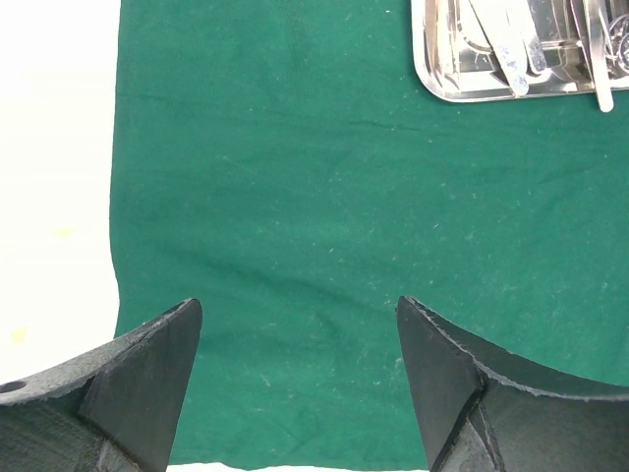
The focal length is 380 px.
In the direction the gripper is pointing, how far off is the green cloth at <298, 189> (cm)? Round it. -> roughly 14 cm
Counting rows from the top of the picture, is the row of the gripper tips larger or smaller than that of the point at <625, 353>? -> smaller
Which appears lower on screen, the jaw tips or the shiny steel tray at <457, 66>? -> the jaw tips
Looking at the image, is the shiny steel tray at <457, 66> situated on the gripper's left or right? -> right
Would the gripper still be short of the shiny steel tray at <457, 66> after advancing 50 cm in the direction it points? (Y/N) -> N
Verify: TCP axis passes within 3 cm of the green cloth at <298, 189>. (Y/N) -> N
